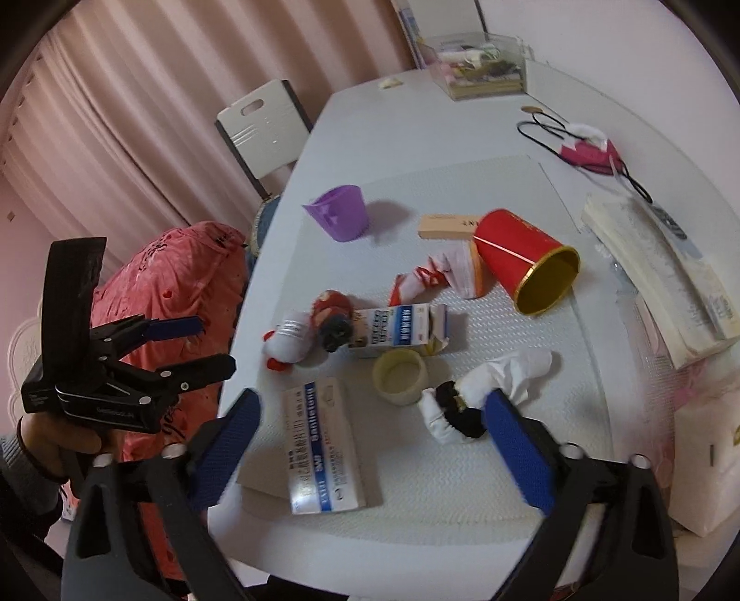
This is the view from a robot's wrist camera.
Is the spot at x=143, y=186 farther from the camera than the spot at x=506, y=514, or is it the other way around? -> spot at x=143, y=186
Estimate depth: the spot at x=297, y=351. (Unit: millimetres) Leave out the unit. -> 254
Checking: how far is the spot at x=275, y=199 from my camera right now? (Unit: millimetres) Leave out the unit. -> 1145
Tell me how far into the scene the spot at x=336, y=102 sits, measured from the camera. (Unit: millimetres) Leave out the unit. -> 794
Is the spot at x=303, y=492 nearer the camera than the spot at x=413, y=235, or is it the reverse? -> spot at x=303, y=492
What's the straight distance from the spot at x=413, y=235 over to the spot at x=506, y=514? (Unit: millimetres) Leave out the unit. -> 284
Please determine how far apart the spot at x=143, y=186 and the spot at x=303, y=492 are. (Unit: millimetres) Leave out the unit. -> 1780
